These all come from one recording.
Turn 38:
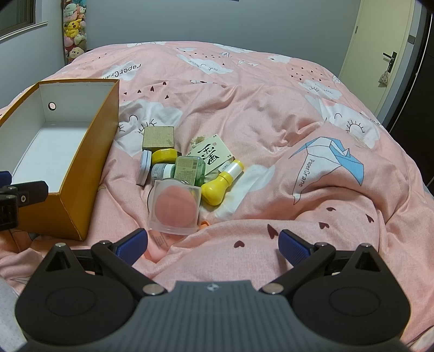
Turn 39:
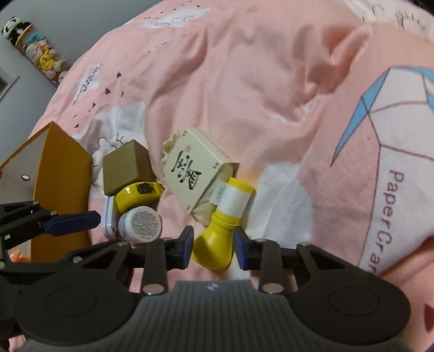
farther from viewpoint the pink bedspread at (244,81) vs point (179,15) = point (179,15)
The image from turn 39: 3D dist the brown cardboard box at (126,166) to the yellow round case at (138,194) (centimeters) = 4
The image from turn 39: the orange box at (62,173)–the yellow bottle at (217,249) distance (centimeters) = 25
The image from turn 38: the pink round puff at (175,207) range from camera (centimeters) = 24
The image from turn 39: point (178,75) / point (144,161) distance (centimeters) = 13
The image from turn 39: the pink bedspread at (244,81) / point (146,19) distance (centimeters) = 68
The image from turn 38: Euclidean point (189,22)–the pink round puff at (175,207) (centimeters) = 214
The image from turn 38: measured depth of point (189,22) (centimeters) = 158
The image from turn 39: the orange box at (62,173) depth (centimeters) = 24
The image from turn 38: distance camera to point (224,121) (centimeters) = 43
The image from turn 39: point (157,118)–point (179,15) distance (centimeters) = 55
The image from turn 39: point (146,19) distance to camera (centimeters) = 55
